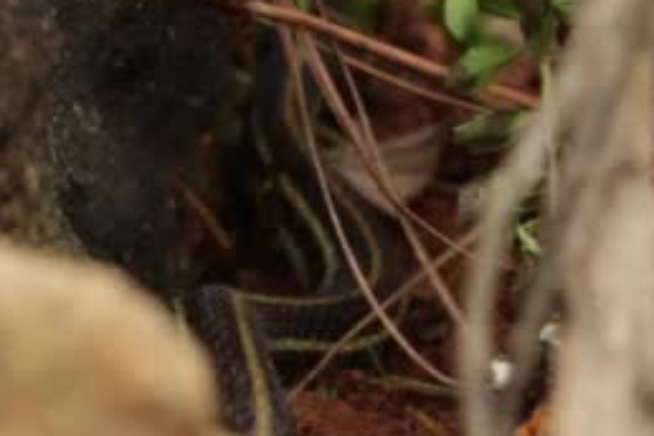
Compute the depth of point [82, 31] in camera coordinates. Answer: 604 mm.
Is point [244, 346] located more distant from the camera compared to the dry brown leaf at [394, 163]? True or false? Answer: False.
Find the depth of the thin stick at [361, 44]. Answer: 630 mm.
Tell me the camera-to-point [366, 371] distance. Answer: 662 mm.
